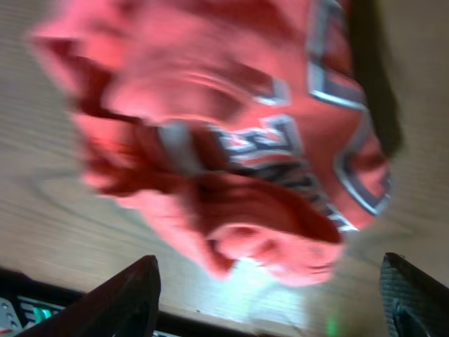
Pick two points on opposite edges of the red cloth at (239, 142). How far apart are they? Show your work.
Physical size: about 16.4 cm
Opposite edges: (81, 142), (378, 142)
Size in pixels = 378 - 81 = 297 px
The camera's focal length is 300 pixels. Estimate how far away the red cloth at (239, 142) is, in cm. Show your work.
Depth = focal length * physical size / size in pixels = 300 * 16.4 / 297 = 16.6 cm
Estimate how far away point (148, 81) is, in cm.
13.8
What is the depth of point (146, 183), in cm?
15.0
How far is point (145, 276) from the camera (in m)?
0.084
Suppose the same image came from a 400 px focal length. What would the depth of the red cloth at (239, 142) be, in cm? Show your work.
Depth = focal length * physical size / size in pixels = 400 * 16.4 / 297 = 22.1 cm
